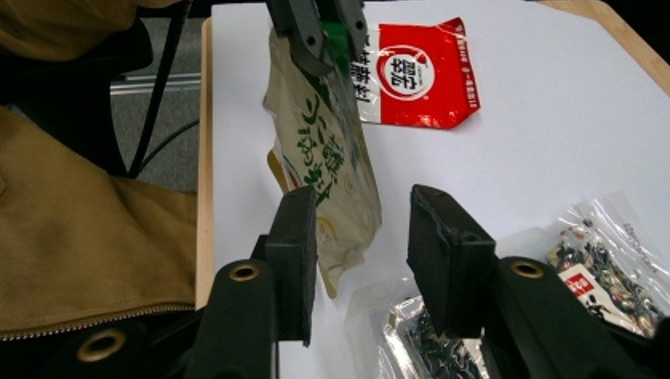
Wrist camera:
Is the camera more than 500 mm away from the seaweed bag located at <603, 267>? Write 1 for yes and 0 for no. 0
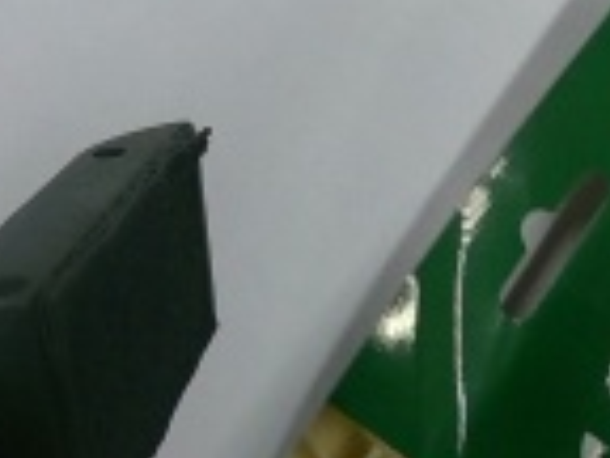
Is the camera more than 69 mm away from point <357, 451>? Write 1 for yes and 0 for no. 1
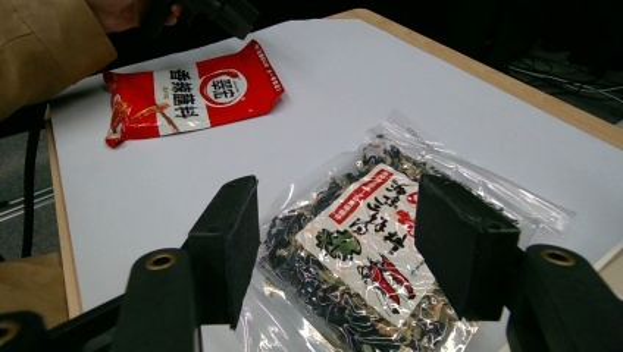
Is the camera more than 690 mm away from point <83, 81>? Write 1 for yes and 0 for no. 0
